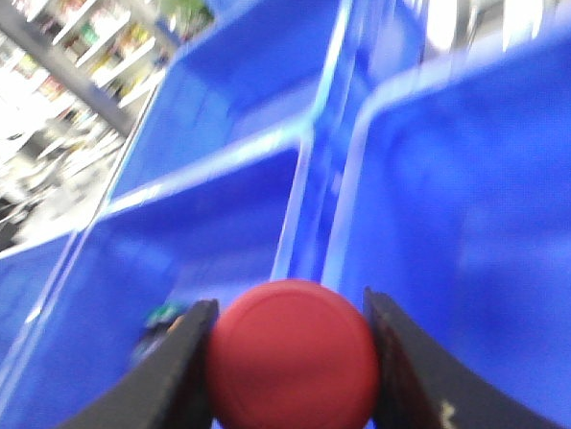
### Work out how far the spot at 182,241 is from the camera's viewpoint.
~0.674 meters

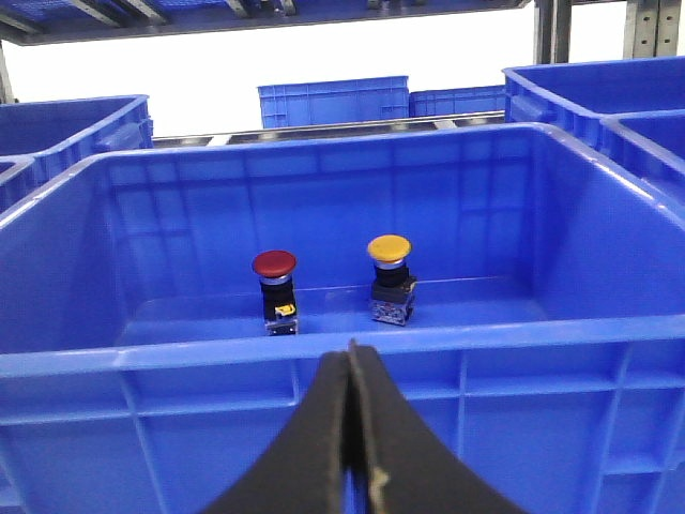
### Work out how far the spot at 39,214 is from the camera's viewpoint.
~0.388 meters

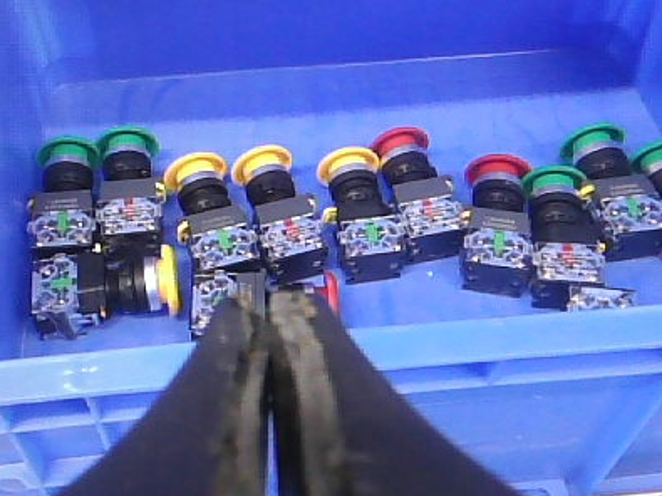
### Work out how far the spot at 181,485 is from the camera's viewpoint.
~0.069 meters

